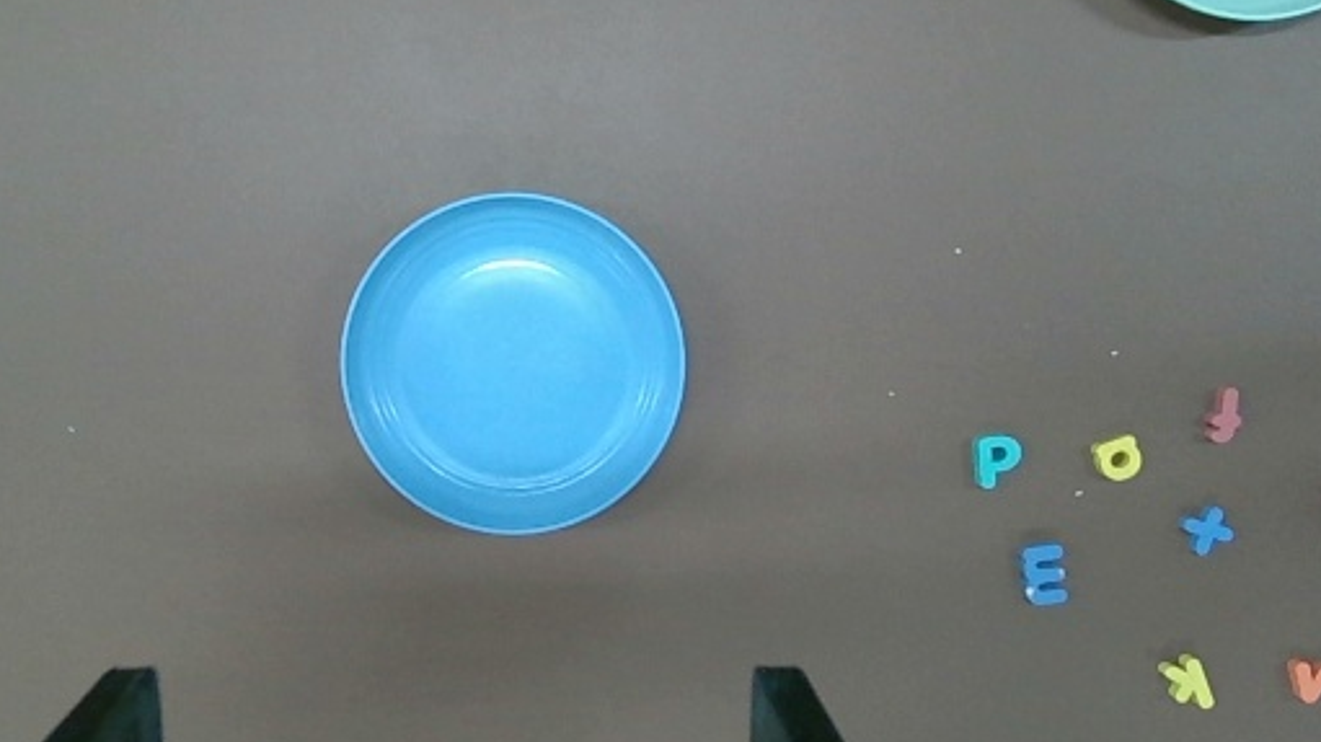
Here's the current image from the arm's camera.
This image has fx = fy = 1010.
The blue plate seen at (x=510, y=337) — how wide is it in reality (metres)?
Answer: 0.196 m.
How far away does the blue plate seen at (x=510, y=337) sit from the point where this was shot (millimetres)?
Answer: 591 mm.
